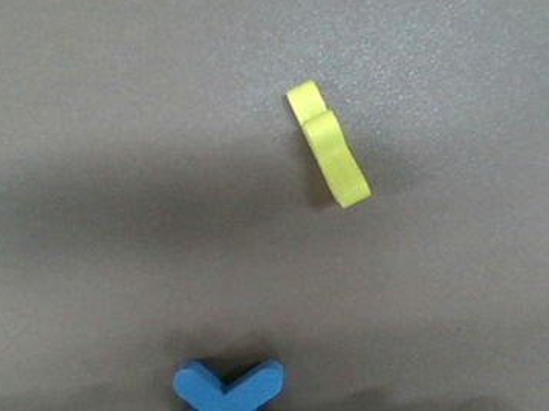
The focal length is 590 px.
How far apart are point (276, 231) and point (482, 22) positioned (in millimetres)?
80

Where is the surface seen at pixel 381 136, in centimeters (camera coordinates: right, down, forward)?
(3.0, -1.9, 16.4)

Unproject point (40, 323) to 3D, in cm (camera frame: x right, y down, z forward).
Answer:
(-6.8, 3.4, 17.3)

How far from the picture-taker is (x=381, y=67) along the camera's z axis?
0.531 feet

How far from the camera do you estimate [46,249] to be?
170mm

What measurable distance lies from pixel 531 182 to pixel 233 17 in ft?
0.310

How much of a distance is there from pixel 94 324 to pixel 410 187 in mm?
99

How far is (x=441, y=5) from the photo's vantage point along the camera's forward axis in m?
0.159

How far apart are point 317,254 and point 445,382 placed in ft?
0.179

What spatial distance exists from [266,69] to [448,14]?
0.051 meters

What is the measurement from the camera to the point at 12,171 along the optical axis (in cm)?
16.8

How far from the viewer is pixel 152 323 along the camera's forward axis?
0.565 feet

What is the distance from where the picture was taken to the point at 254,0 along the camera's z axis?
16.0cm

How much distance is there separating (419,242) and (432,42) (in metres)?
0.055

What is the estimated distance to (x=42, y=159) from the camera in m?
0.167

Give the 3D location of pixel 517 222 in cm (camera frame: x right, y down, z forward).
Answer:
(6.9, 0.5, 16.6)

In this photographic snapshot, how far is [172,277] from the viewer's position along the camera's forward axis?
17.0 cm

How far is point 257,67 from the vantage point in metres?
0.163
